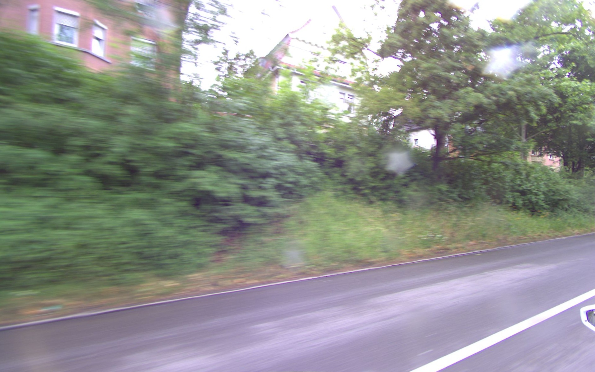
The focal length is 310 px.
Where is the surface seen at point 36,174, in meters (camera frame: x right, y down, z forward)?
(-4.35, -0.21, 5.04)

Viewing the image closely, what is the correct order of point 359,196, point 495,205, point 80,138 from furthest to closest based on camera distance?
point 495,205, point 359,196, point 80,138

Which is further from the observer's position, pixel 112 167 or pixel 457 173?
pixel 457 173

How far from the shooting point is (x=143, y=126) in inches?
234

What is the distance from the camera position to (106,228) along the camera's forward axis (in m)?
4.85

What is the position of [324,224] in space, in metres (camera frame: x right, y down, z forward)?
(0.64, 0.91, 8.00)

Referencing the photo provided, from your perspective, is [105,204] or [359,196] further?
[359,196]

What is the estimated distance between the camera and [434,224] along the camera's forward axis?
9733mm

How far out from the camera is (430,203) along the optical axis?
1113 centimetres

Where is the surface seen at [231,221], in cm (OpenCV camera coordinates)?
(-148, 68, 660)

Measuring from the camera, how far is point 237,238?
655cm

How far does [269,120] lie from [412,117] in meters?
4.32

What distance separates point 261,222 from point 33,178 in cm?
413

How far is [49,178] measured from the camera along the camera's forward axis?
5.48 metres

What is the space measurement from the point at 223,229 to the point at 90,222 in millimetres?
2562

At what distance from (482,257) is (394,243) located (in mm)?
2384

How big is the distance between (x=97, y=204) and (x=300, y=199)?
5.27 m

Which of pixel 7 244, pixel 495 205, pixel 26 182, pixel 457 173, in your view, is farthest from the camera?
pixel 495 205

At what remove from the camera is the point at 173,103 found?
222 inches

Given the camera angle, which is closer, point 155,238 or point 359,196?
point 155,238

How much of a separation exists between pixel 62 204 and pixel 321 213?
5605 millimetres

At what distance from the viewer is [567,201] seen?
51.6 ft

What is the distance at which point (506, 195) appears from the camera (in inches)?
554
